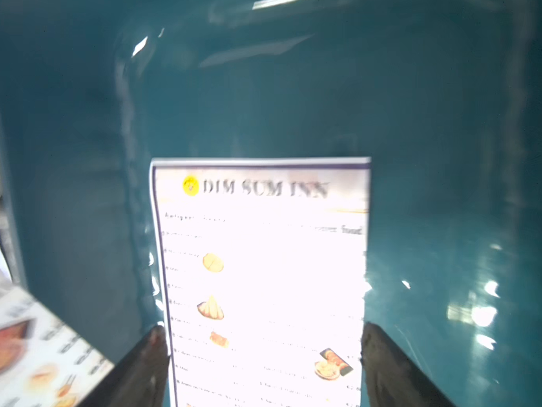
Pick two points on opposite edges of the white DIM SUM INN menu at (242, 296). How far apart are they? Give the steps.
Real size ≈ 13.1 cm
Edges: (165, 296), (363, 296)
Size in pixels = 363 - 165 = 198 px
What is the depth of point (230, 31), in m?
0.138
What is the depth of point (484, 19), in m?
0.110
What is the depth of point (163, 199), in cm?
17.0
